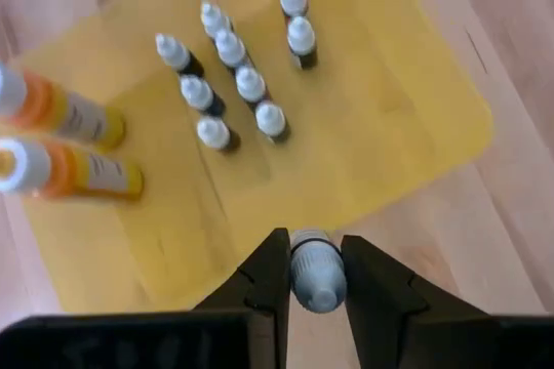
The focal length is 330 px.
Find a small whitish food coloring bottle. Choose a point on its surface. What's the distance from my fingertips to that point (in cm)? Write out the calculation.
Where the fingertips would meet: pixel (319, 245), depth ≈ 11.0 cm
Small whitish food coloring bottle: pixel (202, 98), depth ≈ 21.9 cm
Forward = object depth − fingertip depth = 21.9 − 11.0 = 10.9 cm
Right of the fingertips ≈ -6.7 cm
Down from the fingertips ≈ -7.8 cm
Straight-line distance = √(forward² + right² + down²) = √(10.9² + (-6.7)² + (-7.8)²) = 15.0 cm
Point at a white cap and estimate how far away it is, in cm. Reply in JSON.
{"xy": [2, 98], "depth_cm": 17.3}
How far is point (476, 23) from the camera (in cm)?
23.2
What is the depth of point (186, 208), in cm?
25.0
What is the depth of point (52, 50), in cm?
28.1
